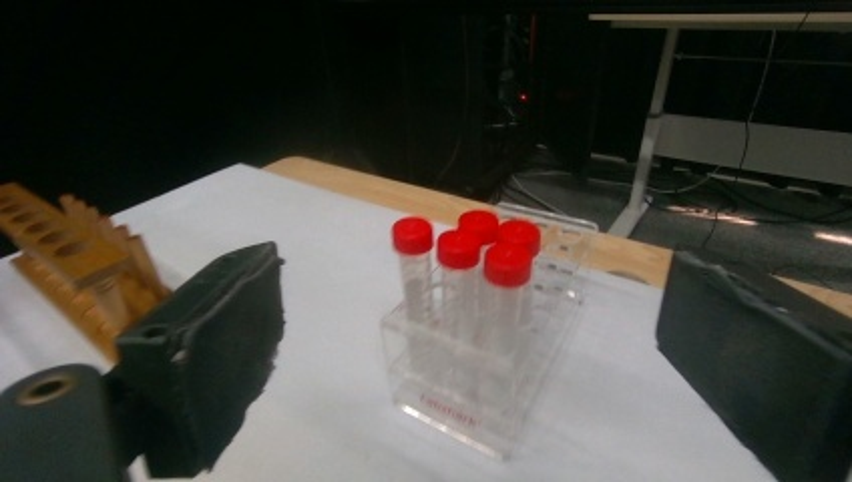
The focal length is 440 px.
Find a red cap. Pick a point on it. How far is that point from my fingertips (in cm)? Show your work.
Where the fingertips would meet: at (459, 265), depth: about 11.2 cm
Red cap: at (412, 227), depth: about 21.4 cm
Forward = object depth - fingertip depth = 21.4 - 11.2 = 10.2 cm
Right of the fingertips: about -1.5 cm
Down from the fingertips: about -1.3 cm
Straight-line distance = sqrt(forward^2 + right^2 + down^2) = sqrt(10.2^2 + (-1.5)^2 + (-1.3)^2) = 10.4 cm
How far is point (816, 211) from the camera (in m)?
1.584
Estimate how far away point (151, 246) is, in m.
0.465
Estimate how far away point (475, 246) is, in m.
0.203
